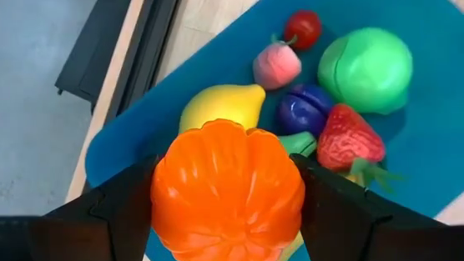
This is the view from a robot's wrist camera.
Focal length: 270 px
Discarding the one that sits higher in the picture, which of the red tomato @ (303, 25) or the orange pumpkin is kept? the orange pumpkin
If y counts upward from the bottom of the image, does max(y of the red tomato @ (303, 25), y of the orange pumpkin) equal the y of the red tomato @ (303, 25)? yes
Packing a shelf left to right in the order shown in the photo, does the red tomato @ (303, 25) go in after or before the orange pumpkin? after
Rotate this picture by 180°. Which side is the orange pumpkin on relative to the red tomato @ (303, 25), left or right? right
